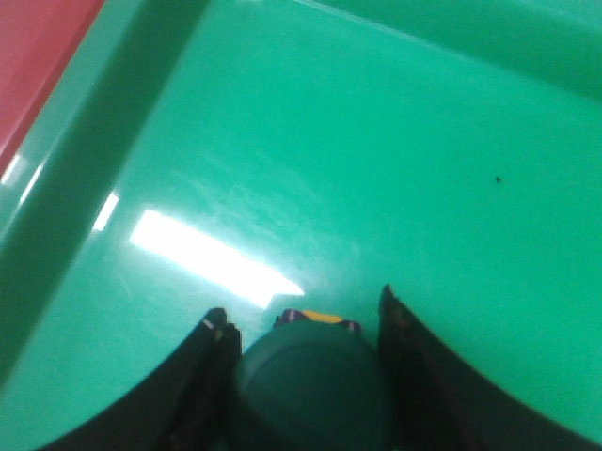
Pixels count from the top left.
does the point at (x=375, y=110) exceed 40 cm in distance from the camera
No

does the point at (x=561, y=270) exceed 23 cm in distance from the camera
No

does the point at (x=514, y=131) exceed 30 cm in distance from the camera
No

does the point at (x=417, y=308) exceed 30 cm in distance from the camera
No

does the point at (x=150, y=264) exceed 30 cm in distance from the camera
No

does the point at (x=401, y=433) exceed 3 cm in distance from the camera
Yes

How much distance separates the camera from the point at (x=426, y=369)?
8.3 cm

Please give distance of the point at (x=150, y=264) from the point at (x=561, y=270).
16.2 cm

